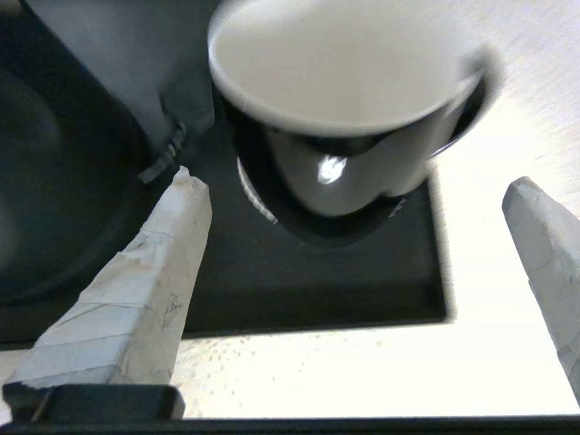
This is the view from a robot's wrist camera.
Camera-to-point at [456, 275] range, in m?
roughly 0.212 m
i need the depth for the point at [235, 311]
In m, please.
roughly 0.218 m
Which of the point at [182, 113] and the point at [341, 402] is at the front, depth-wise?
the point at [341, 402]
